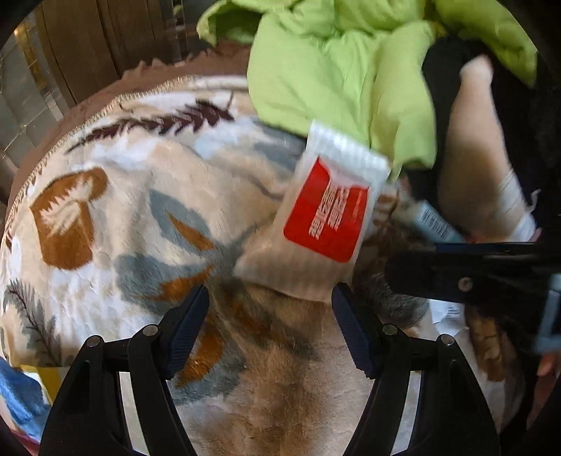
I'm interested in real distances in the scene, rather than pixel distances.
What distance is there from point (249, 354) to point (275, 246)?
7.0 centimetres

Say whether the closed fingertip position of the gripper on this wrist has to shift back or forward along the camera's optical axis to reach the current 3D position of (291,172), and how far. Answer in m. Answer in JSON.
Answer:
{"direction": "forward", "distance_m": 0.032}

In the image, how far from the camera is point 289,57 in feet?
0.575

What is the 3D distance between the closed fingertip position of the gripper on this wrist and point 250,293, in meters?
0.013

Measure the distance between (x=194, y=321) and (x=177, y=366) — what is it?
0.027 meters

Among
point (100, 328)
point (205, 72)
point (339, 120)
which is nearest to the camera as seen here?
point (100, 328)

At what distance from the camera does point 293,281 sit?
0.119 m

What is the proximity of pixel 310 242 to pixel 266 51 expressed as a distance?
0.219 m

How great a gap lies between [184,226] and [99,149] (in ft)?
0.546

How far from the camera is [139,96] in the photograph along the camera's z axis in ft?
0.676

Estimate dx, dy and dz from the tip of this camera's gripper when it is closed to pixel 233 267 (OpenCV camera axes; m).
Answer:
(-0.024, -0.011, 0.008)

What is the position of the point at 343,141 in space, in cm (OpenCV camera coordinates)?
(5.2, -6.3, 13.8)

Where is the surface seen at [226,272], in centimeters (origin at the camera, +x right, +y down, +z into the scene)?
(-2.8, 2.7, 13.7)

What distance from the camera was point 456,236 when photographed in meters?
0.112

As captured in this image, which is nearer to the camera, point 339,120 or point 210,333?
point 210,333

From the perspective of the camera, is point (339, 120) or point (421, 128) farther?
point (339, 120)

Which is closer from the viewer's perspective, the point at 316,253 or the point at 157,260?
the point at 316,253

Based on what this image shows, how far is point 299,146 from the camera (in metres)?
0.189

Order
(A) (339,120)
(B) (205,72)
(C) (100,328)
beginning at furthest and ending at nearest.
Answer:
1. (B) (205,72)
2. (A) (339,120)
3. (C) (100,328)

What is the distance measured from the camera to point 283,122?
0.180 metres

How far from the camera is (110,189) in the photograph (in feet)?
0.466

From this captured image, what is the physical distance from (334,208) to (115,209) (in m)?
0.158

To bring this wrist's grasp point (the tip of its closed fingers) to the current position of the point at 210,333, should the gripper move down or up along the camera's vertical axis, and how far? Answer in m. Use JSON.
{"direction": "down", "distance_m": 0.030}

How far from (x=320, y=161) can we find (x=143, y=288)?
0.143 meters

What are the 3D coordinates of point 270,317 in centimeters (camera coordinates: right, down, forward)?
(0.0, 5.5, 12.7)

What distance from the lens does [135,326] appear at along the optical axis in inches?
4.30

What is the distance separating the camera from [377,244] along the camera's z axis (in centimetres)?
14.8
